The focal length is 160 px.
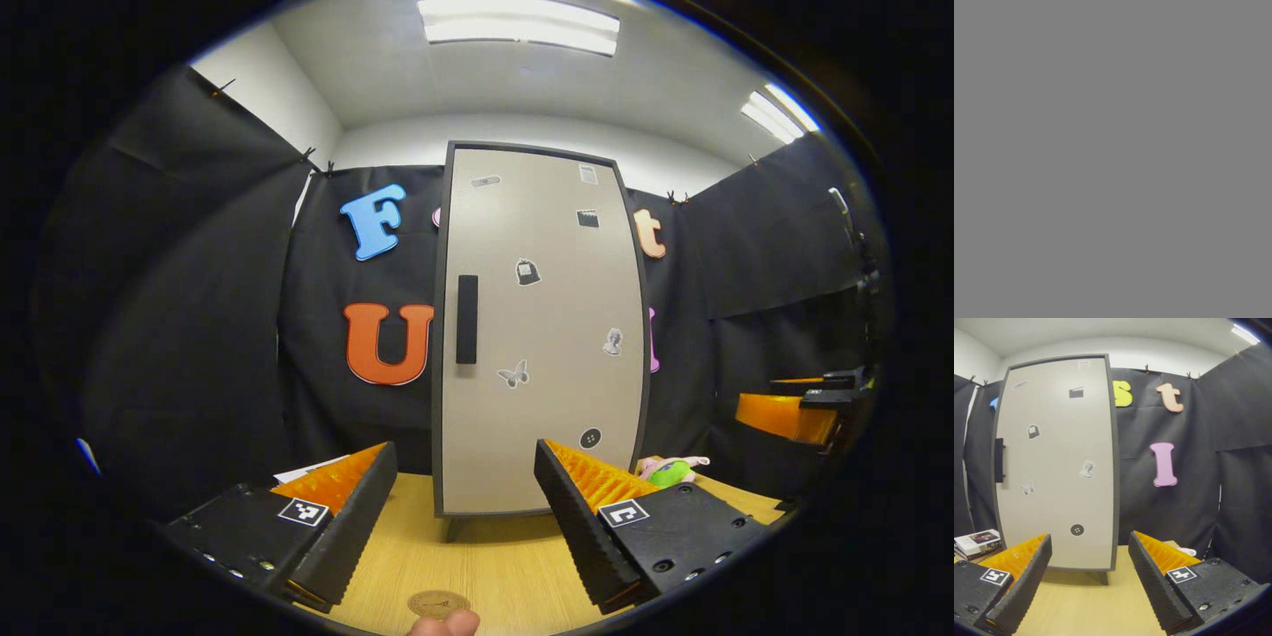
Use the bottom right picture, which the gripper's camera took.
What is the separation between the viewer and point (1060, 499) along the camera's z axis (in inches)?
16.70

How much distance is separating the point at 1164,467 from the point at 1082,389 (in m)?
0.753

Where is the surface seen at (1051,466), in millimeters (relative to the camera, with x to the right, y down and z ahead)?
(-169, -34, 416)

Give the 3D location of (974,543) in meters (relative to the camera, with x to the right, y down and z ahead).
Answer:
(-0.623, 0.373, 0.472)

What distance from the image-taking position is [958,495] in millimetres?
688

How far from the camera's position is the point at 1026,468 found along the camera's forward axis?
41.0cm

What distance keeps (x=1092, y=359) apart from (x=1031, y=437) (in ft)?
1.272

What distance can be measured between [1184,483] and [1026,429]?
3.171 feet

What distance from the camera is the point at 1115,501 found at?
44.2 cm

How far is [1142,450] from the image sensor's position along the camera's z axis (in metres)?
1.008

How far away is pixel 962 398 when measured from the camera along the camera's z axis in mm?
645

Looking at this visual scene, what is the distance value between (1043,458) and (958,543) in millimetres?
666

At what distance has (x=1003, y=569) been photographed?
0.068 meters

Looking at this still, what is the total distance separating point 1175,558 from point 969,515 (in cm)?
128.0

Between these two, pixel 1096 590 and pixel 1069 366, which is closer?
pixel 1069 366

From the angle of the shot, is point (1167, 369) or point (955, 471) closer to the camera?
point (955, 471)

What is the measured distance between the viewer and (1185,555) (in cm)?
9.8

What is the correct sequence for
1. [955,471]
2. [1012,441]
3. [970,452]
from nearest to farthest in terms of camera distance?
[1012,441] < [955,471] < [970,452]

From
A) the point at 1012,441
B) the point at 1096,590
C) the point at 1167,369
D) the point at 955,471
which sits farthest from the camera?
the point at 1167,369

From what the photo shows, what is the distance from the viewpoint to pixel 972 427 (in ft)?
2.593

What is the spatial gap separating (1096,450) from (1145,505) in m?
0.698

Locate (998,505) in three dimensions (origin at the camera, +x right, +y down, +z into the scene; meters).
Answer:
(-0.360, 0.107, 0.408)

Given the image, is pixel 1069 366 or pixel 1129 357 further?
pixel 1129 357
